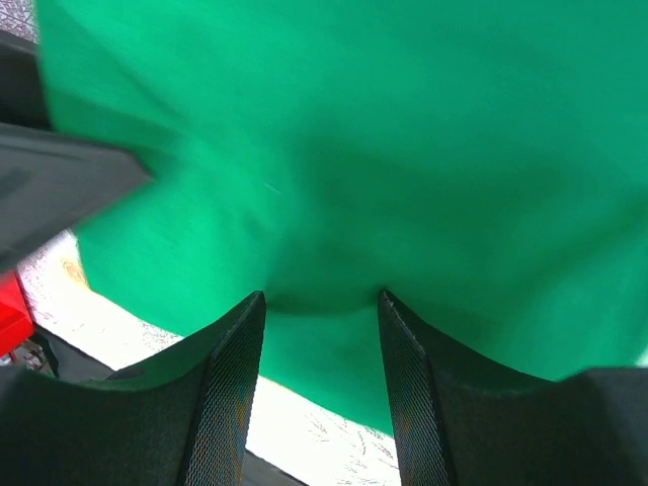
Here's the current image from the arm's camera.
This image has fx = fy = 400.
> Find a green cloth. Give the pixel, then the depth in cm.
(405,133), 11 centimeters
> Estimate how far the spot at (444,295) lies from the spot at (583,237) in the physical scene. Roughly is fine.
4 centimeters
